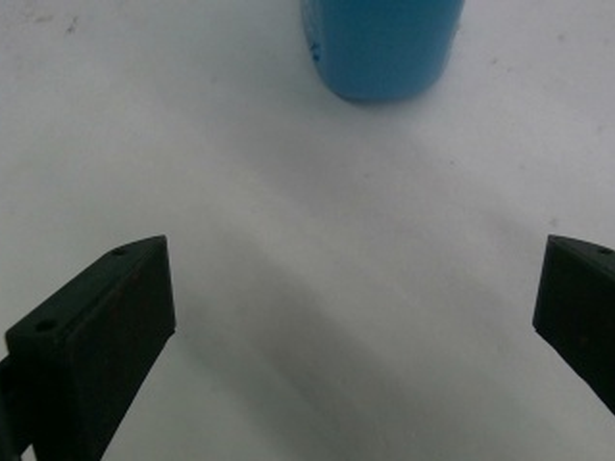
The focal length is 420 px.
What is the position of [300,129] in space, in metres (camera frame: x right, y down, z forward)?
(-0.002, -0.034, 0.142)

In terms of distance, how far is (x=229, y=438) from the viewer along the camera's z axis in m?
0.123

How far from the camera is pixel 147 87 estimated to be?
0.152 meters

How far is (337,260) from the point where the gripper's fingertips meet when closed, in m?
0.019

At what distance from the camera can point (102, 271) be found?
3.05 inches

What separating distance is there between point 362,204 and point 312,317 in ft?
0.127

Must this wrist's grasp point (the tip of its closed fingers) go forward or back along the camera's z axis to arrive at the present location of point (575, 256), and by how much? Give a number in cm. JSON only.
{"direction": "back", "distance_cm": 3.1}

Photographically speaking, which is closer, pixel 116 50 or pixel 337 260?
pixel 337 260

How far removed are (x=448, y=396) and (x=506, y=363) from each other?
1.9cm

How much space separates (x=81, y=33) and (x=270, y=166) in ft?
0.310

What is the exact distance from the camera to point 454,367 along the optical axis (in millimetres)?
120

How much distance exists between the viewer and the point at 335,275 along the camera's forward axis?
0.129 meters

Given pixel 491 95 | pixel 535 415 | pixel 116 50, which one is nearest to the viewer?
pixel 535 415

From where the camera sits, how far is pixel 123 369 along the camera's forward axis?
0.074 meters

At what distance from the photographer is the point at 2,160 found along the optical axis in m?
0.153

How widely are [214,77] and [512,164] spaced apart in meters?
0.106

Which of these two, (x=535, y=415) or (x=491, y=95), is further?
(x=491, y=95)

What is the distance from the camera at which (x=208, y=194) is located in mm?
140

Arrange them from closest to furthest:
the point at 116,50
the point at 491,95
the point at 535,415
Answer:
the point at 535,415 < the point at 491,95 < the point at 116,50

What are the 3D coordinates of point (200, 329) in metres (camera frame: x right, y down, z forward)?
(-0.033, 0.031, 0.131)

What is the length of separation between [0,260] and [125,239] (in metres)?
0.045

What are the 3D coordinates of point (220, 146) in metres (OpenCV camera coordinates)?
(-0.030, -0.029, 0.144)

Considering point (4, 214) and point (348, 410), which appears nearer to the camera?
point (348, 410)

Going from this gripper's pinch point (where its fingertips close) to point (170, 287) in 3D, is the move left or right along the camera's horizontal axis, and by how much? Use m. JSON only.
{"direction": "left", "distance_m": 0.042}

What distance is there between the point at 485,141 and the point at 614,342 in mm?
78

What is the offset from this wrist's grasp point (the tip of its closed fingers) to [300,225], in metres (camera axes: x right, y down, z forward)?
(-0.013, -0.008, 0.022)

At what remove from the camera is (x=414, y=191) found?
13.2 centimetres
